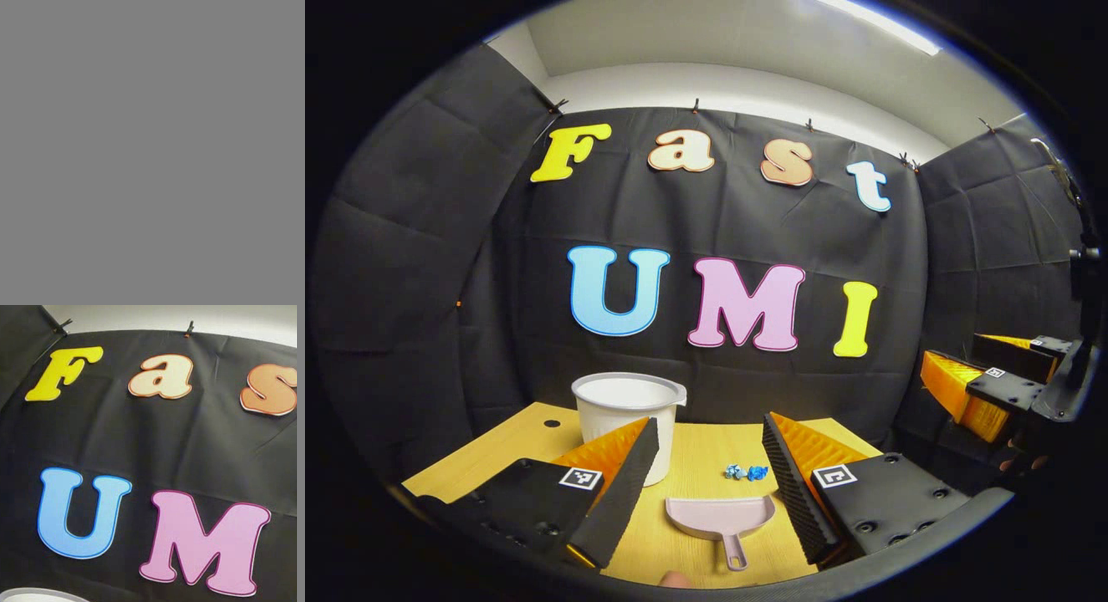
Input: Which is nearer to the camera, would you say: the spot at (16, 481) or the spot at (98, 363)?
Output: The spot at (16, 481) sits closer.
Input: What is the depth value of the spot at (274, 334) (meters)? No need to be exact.
Output: 1.15 m from the camera.
Input: The spot at (234, 419) is how far from the camera (meters)? No need to be exact.
Output: Looks like 0.90 m.
Input: Tell me the distance from the camera to the spot at (63, 353). (Unit: meters) No need to be exact.
Output: Maybe 1.21 m.
